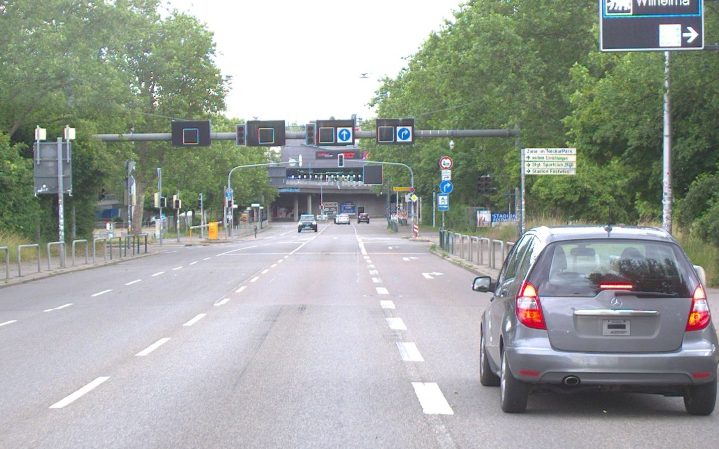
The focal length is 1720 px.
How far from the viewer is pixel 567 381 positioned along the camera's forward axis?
13205mm

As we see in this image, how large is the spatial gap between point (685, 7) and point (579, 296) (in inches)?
1099

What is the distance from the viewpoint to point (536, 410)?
1354cm

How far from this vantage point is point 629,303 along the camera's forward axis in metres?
13.2

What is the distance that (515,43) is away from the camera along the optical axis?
71.8 metres

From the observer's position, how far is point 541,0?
7901cm

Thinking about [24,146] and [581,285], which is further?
[24,146]

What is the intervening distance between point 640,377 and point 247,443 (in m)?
3.10

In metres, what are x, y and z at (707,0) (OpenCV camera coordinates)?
(8.03, -5.13, 40.08)

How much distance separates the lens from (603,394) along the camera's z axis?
1322 cm

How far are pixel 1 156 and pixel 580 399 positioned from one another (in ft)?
138

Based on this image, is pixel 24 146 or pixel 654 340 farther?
pixel 24 146

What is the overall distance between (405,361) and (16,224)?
164 feet

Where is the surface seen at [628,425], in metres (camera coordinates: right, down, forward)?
(2.15, 1.59, 13.74)

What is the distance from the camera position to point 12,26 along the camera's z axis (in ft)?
227

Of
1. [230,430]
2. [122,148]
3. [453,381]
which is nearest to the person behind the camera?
[230,430]

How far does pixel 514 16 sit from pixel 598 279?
59451 mm

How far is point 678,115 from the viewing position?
147 feet

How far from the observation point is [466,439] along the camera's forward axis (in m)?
12.6

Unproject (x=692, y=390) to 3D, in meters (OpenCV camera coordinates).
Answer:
(2.55, 1.26, 13.27)

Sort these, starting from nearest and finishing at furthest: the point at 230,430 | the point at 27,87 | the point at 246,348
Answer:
the point at 230,430, the point at 246,348, the point at 27,87

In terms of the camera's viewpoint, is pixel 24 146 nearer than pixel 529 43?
Yes

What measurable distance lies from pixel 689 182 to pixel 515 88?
27.4m
